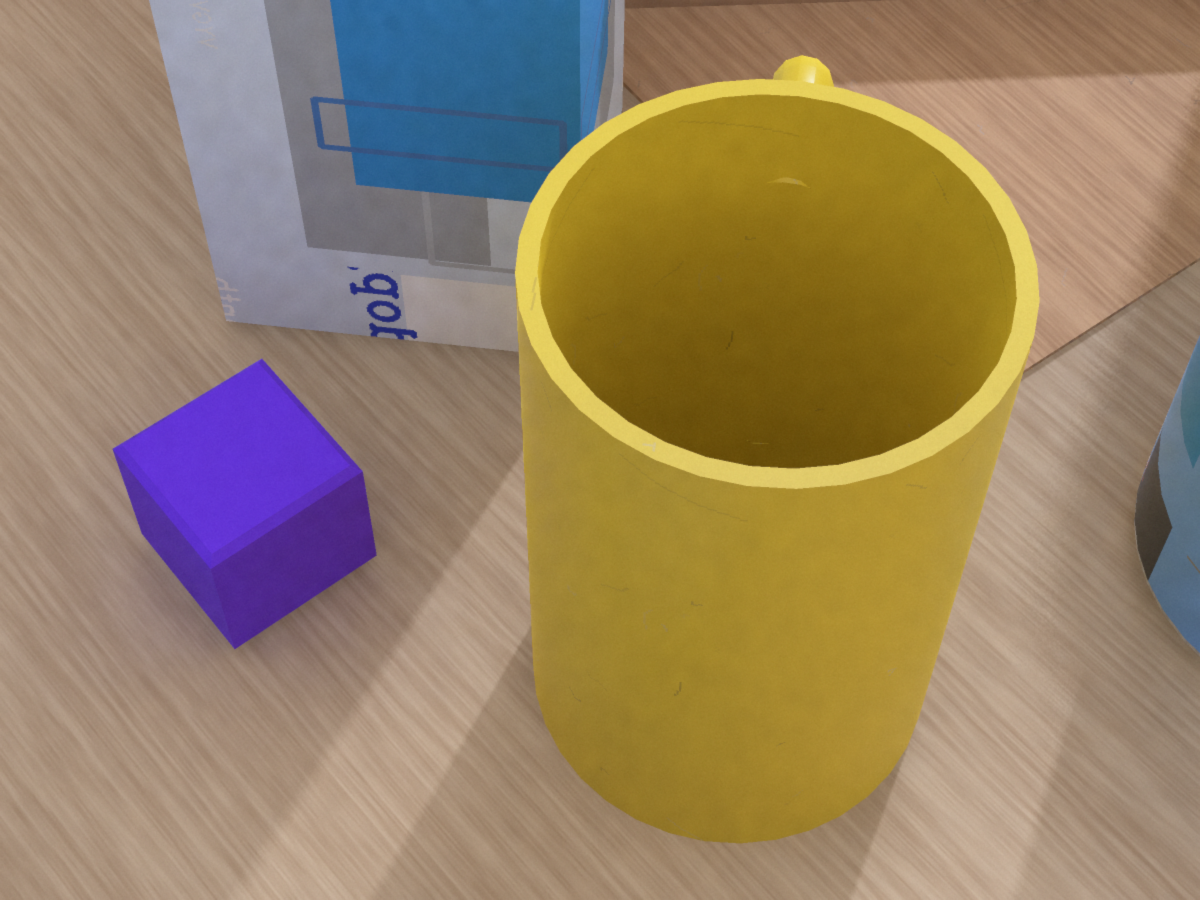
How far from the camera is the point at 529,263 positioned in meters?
0.272

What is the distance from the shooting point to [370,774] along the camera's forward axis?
1.152 feet

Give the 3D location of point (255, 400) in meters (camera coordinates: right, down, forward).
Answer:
(-0.061, -0.009, 0.357)

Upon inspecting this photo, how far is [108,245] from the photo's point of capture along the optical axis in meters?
0.417

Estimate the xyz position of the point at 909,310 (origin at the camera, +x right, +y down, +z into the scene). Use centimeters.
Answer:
(4.8, -2.2, 31.3)

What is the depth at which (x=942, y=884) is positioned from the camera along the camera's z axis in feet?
1.117

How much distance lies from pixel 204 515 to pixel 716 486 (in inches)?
4.77

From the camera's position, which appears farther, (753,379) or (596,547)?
(753,379)

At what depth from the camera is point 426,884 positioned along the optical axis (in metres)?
0.340

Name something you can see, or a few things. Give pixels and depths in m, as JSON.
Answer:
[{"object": "mug", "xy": [758, 350], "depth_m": 0.340}]

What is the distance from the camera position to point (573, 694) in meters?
0.328

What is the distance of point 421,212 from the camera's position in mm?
370

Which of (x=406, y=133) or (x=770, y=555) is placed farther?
(x=406, y=133)

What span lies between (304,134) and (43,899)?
138 mm

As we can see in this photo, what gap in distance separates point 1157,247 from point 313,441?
0.181 m

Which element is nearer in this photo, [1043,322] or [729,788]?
[729,788]

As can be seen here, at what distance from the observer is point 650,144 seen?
29.2cm

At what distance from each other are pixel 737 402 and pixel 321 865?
0.106m
